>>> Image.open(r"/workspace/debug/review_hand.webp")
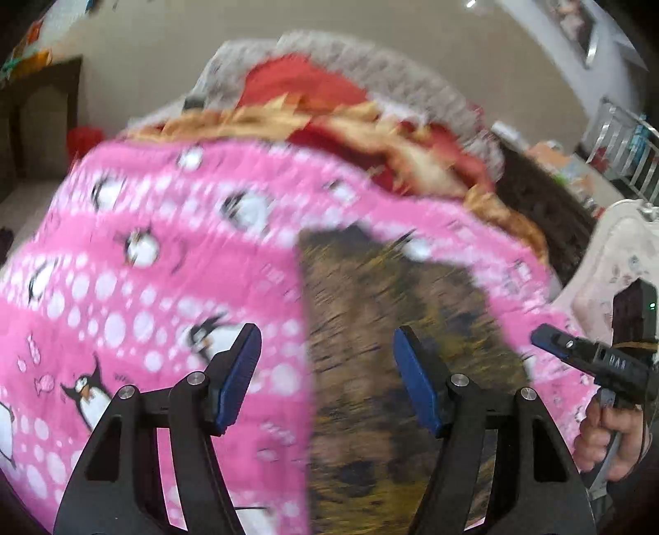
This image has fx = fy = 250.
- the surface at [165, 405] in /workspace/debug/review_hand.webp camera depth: 2.5 in.
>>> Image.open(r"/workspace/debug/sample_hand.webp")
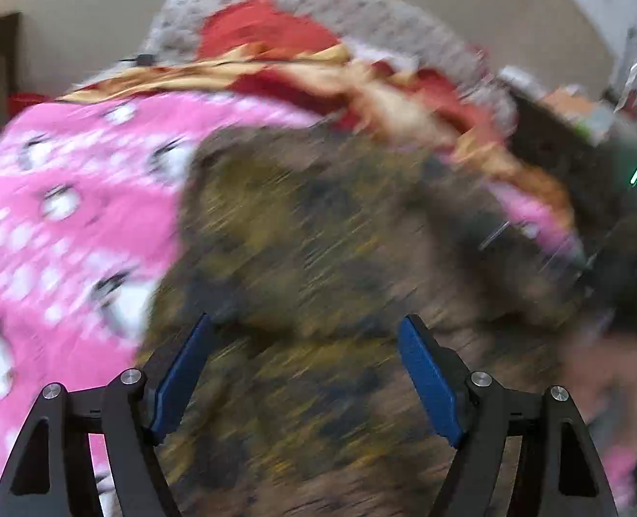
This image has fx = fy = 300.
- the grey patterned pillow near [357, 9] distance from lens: 26.3 in.
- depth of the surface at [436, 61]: 30.9 in.
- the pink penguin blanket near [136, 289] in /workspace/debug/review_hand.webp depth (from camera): 6.1 in.
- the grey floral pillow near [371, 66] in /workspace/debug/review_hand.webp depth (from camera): 26.4 in.
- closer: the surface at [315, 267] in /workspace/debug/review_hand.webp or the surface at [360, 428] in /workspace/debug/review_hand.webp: The surface at [360, 428] in /workspace/debug/review_hand.webp.
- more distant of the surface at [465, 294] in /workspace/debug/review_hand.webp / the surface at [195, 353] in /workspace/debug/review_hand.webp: The surface at [465, 294] in /workspace/debug/review_hand.webp.
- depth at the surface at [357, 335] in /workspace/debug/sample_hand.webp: 7.7 in.
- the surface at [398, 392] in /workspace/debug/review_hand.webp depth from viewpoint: 6.3 in.
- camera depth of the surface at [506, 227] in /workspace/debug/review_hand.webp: 21.0 in.
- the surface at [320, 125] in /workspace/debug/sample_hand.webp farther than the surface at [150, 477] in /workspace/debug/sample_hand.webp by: 10.2 in.
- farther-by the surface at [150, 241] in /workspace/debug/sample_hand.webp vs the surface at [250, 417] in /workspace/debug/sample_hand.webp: 2.1 in.
